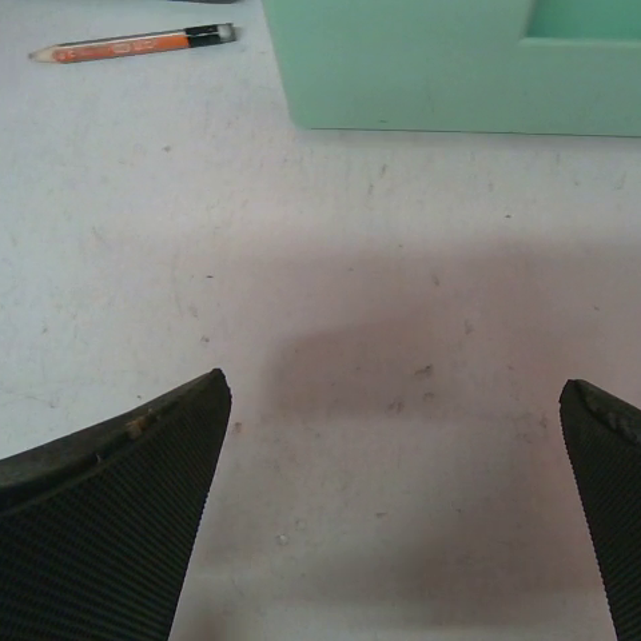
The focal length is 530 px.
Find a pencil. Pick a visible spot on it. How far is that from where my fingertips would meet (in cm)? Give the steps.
Where the fingertips would meet: at (394, 388), depth ≈ 14.9 cm
Pencil: at (212, 34), depth ≈ 22.7 cm
Ahead = object depth - fingertip depth = 22.7 - 14.9 = 7.8 cm
Right of the fingertips ≈ -8.0 cm
Down from the fingertips ≈ -14.4 cm
Total distance = sqrt(ahead^2 + right^2 + down^2) = sqrt(7.8^2 + (-8.0)^2 + (-14.4)^2) = 18.2 cm
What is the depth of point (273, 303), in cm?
18.5
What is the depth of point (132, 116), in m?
0.214
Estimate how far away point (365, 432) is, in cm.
16.9
